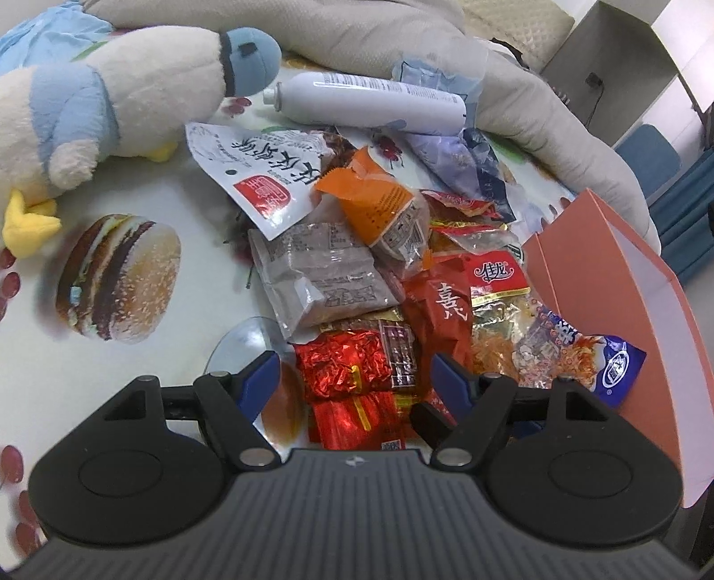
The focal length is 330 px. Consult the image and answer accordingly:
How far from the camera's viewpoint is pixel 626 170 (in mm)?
658

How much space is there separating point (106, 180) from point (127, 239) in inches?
2.63

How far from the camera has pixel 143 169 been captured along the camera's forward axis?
0.722ft

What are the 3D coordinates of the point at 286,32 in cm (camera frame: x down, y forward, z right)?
(-35.6, 37.4, -10.1)

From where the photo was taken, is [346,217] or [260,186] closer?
[260,186]

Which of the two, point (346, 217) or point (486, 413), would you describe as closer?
point (486, 413)

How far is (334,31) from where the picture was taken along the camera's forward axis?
1.259ft

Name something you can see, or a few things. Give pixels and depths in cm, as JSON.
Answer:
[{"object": "burger-printed sheet", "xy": [121, 286], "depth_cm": 17.1}]

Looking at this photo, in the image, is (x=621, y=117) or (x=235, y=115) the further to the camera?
(x=621, y=117)

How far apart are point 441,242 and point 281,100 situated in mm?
208

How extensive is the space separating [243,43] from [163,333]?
8.33 inches

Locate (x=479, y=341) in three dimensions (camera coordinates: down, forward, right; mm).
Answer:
(45, 231, 90)

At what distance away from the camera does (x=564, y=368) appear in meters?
0.215

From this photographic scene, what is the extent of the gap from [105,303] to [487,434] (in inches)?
8.11

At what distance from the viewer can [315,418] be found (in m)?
0.166

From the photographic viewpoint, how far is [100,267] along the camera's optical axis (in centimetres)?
16.9

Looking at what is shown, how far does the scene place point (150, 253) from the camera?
19.0 cm

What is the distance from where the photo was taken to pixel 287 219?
0.663 ft
